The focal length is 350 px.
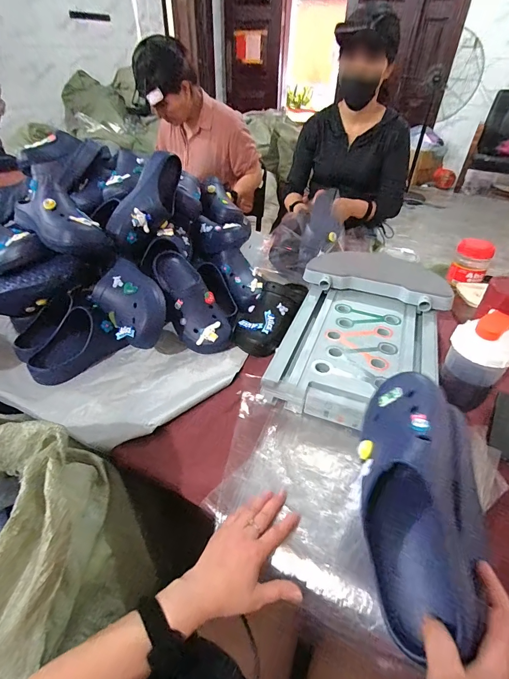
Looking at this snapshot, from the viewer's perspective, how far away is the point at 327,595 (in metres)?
0.438

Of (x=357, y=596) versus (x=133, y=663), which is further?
(x=357, y=596)

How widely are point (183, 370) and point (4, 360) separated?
1.601 feet

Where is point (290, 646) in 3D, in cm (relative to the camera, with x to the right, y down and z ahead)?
(5.5, 46.7, 52.8)

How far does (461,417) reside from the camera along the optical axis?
1.497 ft

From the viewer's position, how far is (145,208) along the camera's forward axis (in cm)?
82.9

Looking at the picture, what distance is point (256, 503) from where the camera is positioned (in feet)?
1.610

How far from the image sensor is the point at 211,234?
0.989m

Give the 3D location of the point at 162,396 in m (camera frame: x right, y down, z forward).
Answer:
(-0.178, 0.109, 0.671)

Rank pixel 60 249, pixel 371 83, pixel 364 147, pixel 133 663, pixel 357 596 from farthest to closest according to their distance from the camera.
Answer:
pixel 364 147
pixel 371 83
pixel 60 249
pixel 357 596
pixel 133 663

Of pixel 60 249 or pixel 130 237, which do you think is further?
pixel 130 237

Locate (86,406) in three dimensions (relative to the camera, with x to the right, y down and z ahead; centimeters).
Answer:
(-32.4, 12.9, 66.8)

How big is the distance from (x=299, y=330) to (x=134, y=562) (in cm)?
50.8

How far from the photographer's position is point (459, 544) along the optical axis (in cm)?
36.0

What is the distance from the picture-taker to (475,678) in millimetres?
285

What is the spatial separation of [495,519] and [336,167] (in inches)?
50.23

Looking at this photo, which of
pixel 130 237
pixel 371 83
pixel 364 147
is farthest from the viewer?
pixel 364 147

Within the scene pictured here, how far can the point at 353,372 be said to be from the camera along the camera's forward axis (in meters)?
0.644

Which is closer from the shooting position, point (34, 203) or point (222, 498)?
point (222, 498)

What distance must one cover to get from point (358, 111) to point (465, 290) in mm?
771

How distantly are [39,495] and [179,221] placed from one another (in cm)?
76.8

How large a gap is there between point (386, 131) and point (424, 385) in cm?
117.5

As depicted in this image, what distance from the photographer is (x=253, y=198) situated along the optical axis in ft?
6.078
